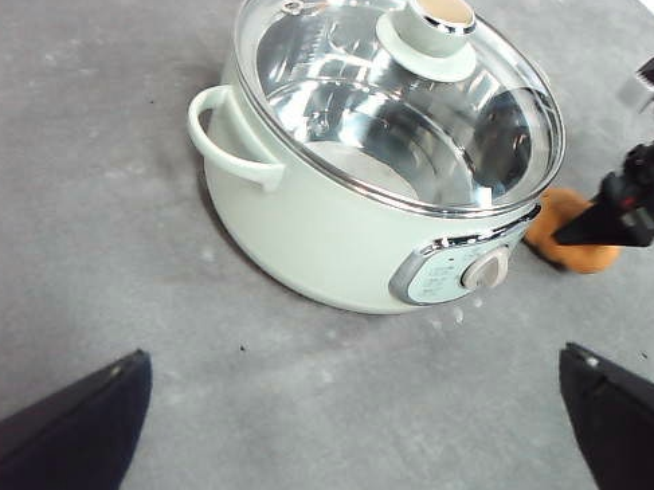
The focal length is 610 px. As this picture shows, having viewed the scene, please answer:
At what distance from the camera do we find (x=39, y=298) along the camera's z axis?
15.71 inches

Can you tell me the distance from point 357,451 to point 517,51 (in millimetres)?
329

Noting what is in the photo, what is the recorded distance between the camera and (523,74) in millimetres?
474

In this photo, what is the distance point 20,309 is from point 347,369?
213 mm

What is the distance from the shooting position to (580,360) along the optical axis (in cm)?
12.1

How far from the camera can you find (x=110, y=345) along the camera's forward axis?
1.292ft

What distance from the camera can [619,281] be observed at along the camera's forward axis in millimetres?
560

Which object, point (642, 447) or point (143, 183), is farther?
point (143, 183)

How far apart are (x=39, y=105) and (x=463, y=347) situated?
1.249ft

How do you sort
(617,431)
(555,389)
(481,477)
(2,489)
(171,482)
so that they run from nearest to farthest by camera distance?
(2,489) < (617,431) < (171,482) < (481,477) < (555,389)

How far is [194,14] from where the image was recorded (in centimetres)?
61.1

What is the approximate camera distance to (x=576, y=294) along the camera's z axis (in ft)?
1.753

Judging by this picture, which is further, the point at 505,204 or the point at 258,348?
the point at 258,348

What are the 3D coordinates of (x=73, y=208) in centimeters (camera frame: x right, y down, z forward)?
(-18.0, -2.6, 44.4)

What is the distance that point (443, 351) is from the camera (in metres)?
0.460

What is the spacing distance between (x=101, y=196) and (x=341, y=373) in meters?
0.218

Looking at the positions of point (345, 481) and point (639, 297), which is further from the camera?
point (639, 297)

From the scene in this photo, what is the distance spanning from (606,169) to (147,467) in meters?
0.553

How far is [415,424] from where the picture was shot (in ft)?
1.373

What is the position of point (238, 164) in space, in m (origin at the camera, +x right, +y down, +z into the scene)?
(-0.050, -0.046, 0.347)

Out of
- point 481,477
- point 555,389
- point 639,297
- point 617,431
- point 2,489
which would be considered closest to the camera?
point 2,489

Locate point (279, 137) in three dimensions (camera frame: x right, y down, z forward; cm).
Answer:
(-2.7, -6.2, 35.1)

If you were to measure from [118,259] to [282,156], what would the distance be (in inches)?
6.04
